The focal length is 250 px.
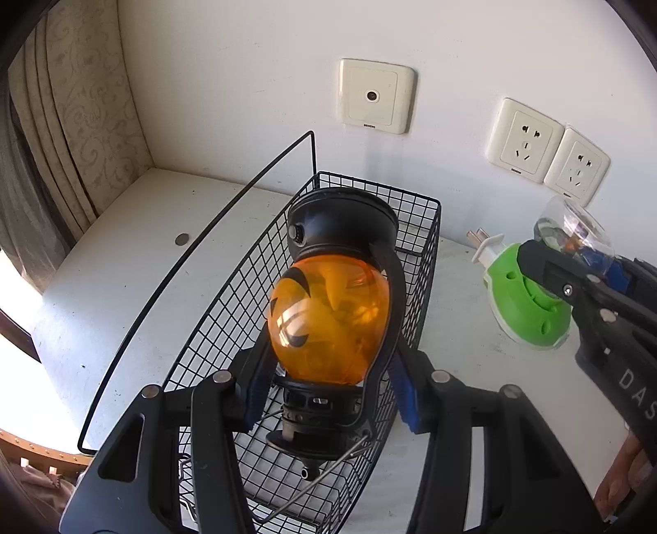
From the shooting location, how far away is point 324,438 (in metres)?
0.08

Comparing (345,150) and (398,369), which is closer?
(398,369)

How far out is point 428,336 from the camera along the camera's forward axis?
0.25 metres

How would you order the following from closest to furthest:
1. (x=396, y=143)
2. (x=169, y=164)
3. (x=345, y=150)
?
(x=396, y=143) < (x=345, y=150) < (x=169, y=164)

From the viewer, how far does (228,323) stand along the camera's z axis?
0.845 ft

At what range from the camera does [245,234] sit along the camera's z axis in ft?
1.11

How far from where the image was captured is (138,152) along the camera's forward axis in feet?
1.33

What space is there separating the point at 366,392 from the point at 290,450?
36 millimetres

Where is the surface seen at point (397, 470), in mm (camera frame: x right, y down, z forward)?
(60, 187, 167)

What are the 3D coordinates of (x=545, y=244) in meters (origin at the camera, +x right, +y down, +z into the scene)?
(0.112, -0.011, 0.097)

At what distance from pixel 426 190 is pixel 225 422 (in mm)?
333

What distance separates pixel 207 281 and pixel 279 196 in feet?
0.59

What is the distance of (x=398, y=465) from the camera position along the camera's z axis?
6.70 inches

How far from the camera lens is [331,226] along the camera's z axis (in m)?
0.11

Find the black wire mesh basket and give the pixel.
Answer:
(415, 263)

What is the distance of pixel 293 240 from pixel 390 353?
65 millimetres

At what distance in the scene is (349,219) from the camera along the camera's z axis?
106mm

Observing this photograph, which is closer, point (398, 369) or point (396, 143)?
point (398, 369)
